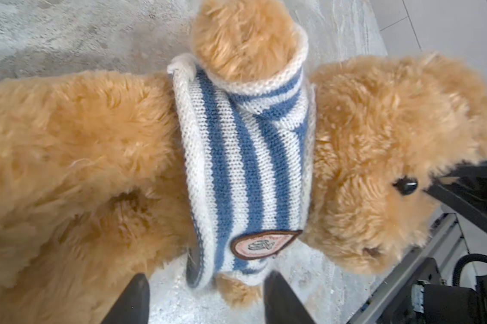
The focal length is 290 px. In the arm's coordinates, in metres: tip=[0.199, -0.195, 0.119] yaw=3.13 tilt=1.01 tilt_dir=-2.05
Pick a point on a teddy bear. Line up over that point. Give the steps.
Teddy bear: pixel (31, 169)
Going straight down, the gripper lands at: (96, 271)
Offset right in the image: about -0.053 m
Offset up in the image: about 0.035 m
Image right, in the arm's axes = (cos(yaw), sin(yaw)) = (cos(3.13), sin(3.13)) = (-1.000, 0.012)
Image up, in the arm's axes = (-sin(yaw), cos(yaw)) = (-0.012, -1.000)
Move = offset right * image right + offset up * image up = -0.053 * (-1.000, 0.012) + 0.035 * (-0.012, -1.000) = (0.053, -0.036) m
New position = tip + move = (0.199, -0.195) + (0.053, -0.036) = (0.252, -0.231) m
Distance to move = sqrt(0.053^2 + (-0.036)^2) = 0.064 m
Lined up to begin with (within 0.02 m)? 0.064 >= 0.02, so no
